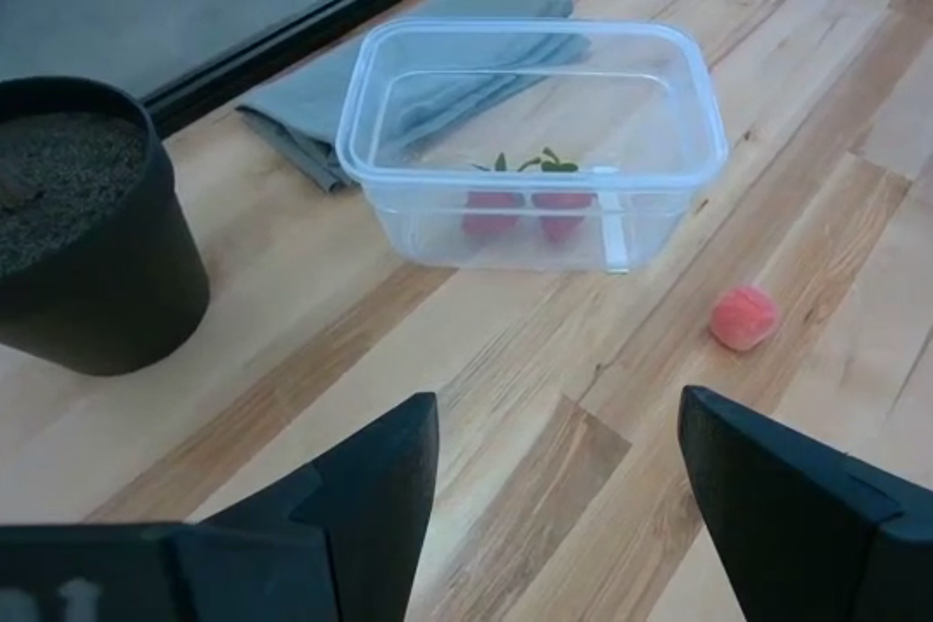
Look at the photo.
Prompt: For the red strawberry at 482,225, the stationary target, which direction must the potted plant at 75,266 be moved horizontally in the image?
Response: Right

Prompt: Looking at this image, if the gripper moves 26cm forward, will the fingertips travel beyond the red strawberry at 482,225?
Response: Yes

